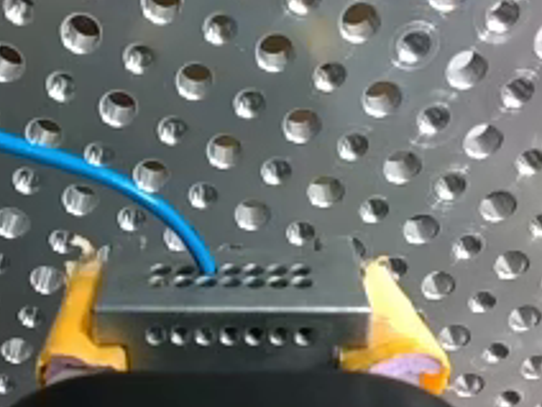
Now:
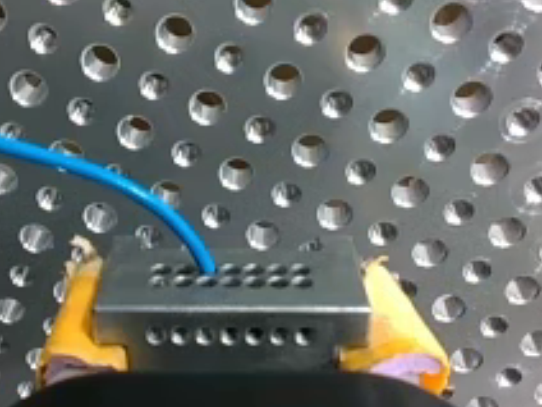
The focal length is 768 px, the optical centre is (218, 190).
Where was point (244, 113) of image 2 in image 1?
[233, 87]
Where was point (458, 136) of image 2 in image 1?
[452, 109]
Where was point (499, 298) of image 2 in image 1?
[489, 273]
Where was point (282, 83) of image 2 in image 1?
[273, 55]
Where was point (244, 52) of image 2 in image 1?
[234, 22]
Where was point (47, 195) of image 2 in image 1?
[23, 177]
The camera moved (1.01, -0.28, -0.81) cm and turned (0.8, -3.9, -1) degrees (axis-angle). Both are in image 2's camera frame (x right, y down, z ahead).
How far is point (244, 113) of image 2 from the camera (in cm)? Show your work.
Match in image 1: (233, 87)
Lens distortion: small
With the camera's turn undone = (233, 87) rotated by (-0.8, 3.9, 1) degrees = (287, 98)
Shift in x = 287 − 244 = 43 px
Pixels from centre = 287 − 218 = 69 px
Depth = (focal length × move right − pixels from centre × move ahead) ÷ shift = (768 × 1.01 − 69 × (-0.81)) ÷ 43 = (775.68 − (-55.89)) ÷ 43 = 831.57 ÷ 43 = 19.3 cm
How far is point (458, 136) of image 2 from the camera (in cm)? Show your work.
Match in image 1: (452, 109)
Lens distortion: small
With the camera's turn undone = (452, 109) rotated by (-0.8, 3.9, 1) degrees = (511, 123)
Shift in x = 511 − 458 = 53 px
Pixels from centre = 511 − 218 = 293 px
Depth = (focal length × move right − pixels from centre × move ahead) ÷ shift = (768 × 1.01 − 293 × (-0.81)) ÷ 53 = (775.68 − (-237.33)) ÷ 53 = 1013.01 ÷ 53 = 19.1 cm
